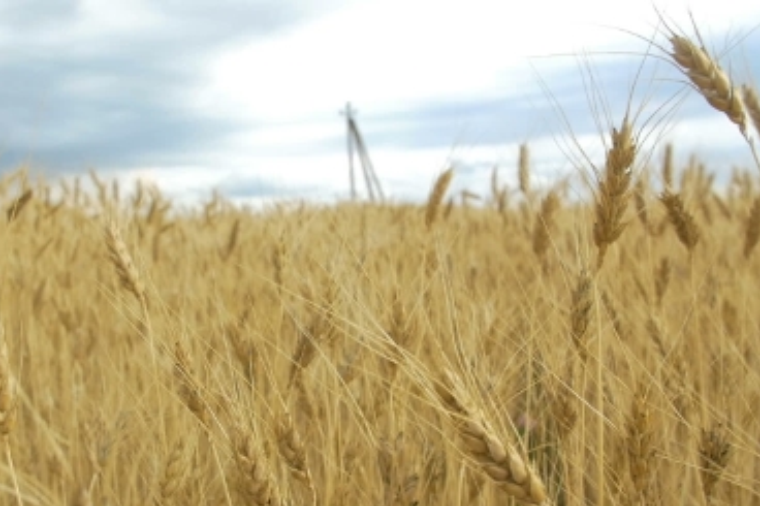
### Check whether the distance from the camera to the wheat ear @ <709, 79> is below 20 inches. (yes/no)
No.

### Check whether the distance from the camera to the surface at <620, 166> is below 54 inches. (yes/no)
Yes.

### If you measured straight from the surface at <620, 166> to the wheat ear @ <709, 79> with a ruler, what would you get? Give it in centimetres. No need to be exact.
9 centimetres.

